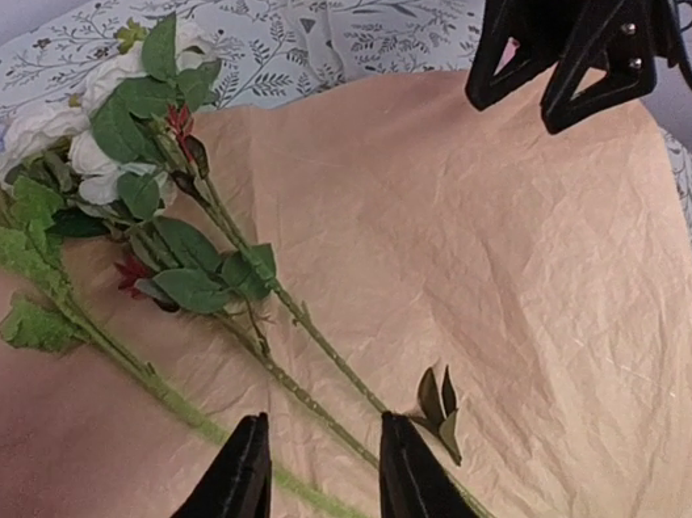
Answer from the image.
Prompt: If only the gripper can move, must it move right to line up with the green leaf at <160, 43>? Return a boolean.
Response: false

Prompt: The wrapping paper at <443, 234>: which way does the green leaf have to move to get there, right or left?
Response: right

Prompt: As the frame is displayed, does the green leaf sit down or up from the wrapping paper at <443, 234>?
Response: up

